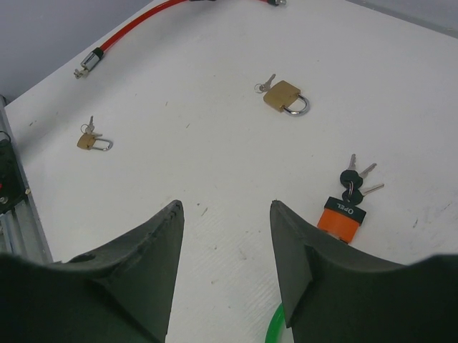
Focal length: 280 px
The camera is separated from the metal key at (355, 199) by 346mm.
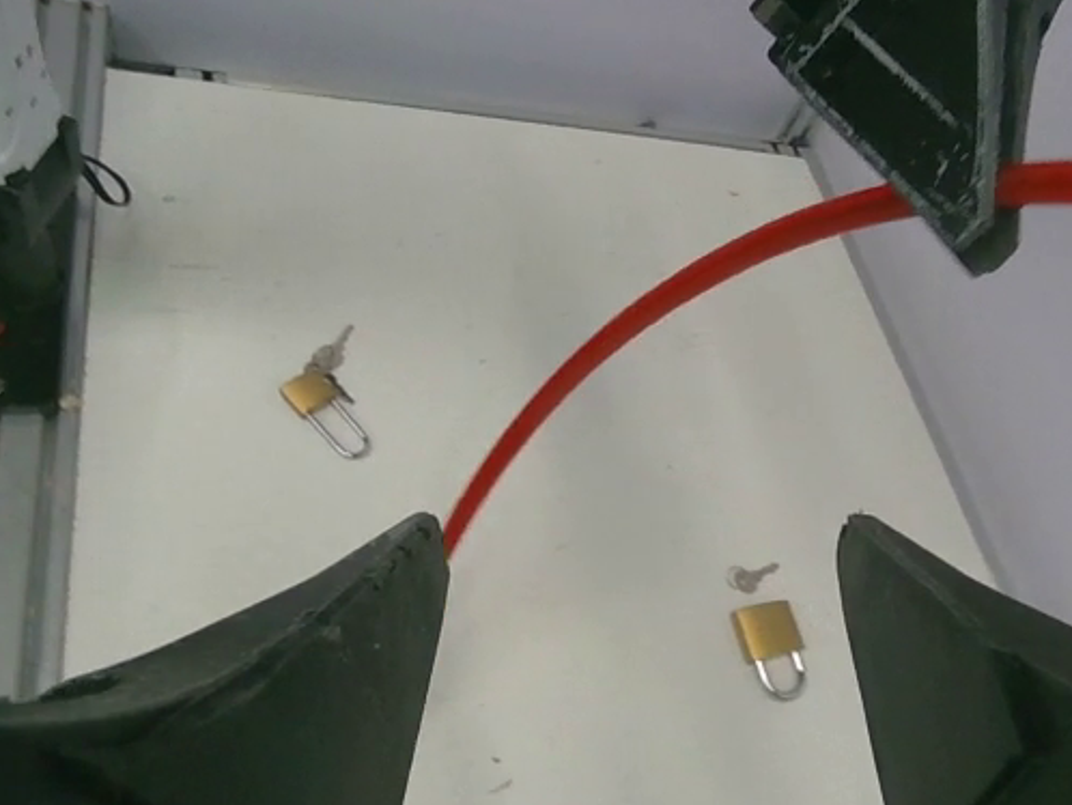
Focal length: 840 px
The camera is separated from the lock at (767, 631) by 623mm.
